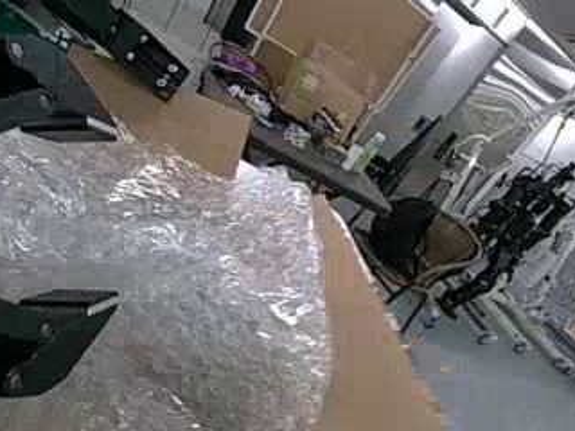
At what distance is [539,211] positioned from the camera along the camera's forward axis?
2715mm

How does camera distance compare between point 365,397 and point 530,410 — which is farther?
point 530,410

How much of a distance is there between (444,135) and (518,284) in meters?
1.890

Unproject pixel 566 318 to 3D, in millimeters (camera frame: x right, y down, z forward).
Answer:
(3265, 1211, 4586)

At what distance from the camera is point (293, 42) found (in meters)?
3.231

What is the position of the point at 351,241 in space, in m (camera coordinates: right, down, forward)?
(0.121, 0.050, 0.751)

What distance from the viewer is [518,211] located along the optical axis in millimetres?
2698

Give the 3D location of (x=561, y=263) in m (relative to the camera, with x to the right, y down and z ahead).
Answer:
(2.886, 0.503, 4.131)

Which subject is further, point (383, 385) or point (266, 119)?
point (266, 119)

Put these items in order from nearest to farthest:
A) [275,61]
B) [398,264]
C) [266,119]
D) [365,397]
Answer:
[365,397], [266,119], [398,264], [275,61]

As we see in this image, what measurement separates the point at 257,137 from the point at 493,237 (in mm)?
2265

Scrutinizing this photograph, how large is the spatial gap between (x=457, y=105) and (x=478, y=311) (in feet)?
7.496

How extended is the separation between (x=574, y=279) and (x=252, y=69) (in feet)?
13.144

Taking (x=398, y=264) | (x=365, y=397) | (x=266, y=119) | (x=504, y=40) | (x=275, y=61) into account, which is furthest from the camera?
(x=504, y=40)

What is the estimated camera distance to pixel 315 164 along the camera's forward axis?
4.489 feet

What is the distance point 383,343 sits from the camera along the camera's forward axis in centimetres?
51.7

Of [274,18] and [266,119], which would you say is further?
[274,18]

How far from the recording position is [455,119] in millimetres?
4452

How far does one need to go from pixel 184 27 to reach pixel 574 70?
4.688m

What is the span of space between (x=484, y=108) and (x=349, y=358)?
477.1 cm

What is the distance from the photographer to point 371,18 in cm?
324.7

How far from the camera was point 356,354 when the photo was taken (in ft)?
1.525

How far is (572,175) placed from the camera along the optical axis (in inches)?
101.79
